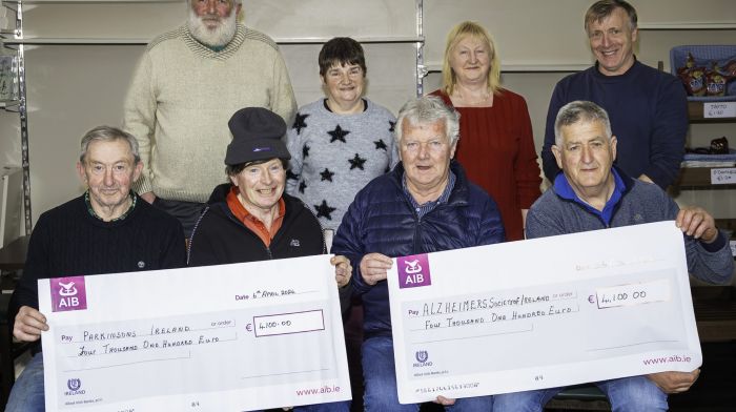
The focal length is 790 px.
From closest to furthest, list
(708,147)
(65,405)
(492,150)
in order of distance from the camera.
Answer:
(65,405) < (492,150) < (708,147)

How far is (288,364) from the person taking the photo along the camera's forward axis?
2.64 meters

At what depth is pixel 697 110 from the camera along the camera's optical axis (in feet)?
14.6

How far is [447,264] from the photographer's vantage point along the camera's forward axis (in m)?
2.66

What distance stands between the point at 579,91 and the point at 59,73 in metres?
3.38

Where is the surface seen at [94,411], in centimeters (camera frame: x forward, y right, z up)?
(254, -88, -66)

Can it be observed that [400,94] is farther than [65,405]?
Yes

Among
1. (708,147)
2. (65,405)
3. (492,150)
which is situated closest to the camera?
(65,405)

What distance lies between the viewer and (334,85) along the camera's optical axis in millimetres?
3600

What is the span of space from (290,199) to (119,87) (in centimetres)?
260

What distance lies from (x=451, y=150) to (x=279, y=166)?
65 cm

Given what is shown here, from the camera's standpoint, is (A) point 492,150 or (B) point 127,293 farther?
(A) point 492,150

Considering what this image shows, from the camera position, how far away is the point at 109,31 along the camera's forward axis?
512cm

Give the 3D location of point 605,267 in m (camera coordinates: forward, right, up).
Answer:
(2.65, 0.80, -0.21)

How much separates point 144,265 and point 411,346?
1.04 m

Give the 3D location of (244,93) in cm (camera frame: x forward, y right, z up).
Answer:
(370, -58, 53)

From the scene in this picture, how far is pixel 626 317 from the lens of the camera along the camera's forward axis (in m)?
2.65

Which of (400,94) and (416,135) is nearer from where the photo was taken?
(416,135)

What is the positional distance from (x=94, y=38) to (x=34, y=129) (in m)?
0.73

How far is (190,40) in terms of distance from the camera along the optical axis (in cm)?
374

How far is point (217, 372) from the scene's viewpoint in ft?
8.60

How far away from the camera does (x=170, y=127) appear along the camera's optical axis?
367 cm

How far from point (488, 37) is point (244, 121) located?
52.8 inches
